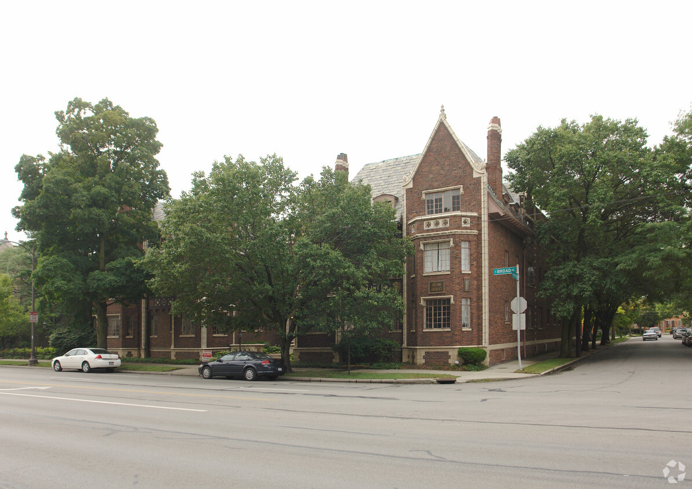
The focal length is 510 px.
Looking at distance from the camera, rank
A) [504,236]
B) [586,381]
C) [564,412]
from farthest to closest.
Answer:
[504,236] > [586,381] > [564,412]

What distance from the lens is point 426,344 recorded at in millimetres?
26641

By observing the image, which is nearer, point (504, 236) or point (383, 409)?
point (383, 409)

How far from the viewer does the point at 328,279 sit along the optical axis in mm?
22438

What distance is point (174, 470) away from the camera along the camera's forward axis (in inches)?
283

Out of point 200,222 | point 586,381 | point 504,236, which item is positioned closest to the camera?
point 586,381

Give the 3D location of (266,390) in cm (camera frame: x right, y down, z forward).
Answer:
(-289, 529, 1830)

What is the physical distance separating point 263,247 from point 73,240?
18413 millimetres

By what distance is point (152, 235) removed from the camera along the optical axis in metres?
36.5

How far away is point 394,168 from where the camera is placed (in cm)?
3456

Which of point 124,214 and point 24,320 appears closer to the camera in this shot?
point 124,214

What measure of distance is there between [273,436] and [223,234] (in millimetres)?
15077

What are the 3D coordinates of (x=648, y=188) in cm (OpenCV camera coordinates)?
(1689, -315, 2820)

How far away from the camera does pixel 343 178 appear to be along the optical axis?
2534cm

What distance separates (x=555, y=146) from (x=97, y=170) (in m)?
29.5

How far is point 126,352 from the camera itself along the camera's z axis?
40406 mm

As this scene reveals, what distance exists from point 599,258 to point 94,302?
34.7 meters

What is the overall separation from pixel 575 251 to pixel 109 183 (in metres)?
30.3

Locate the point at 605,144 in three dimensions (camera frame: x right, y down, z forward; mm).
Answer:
(15236, -5866, 29703)

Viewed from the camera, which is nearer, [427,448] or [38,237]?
[427,448]

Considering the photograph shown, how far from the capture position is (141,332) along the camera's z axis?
39812mm

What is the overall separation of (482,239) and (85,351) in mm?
24361

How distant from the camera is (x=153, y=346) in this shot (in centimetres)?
3912
